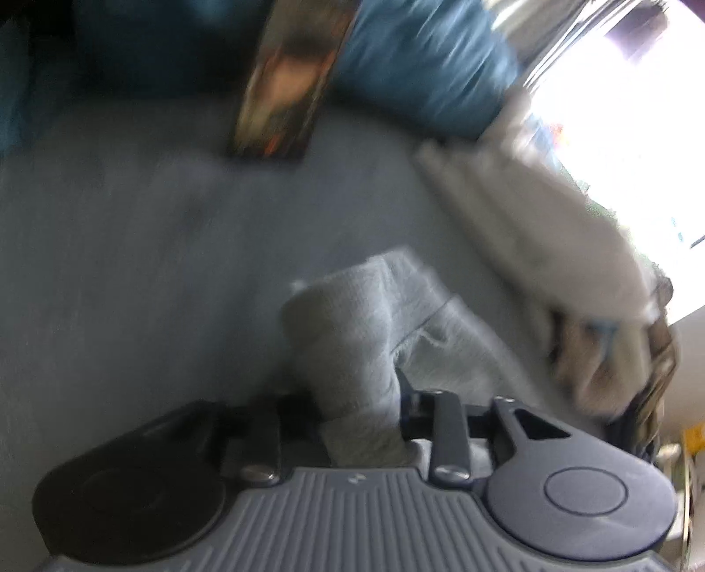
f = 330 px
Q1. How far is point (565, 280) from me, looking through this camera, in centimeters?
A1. Maybe 36.4 cm.

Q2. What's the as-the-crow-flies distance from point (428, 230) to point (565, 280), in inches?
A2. Approximately 8.1 in.

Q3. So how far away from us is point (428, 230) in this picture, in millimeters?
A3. It's roughly 329 mm from the lens.

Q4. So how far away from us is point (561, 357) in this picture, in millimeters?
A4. Depth: 396 mm.

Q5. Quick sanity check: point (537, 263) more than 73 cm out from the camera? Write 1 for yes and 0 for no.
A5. 0

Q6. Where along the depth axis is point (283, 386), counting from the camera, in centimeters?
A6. Point (283, 386) sits about 17.9 cm away.

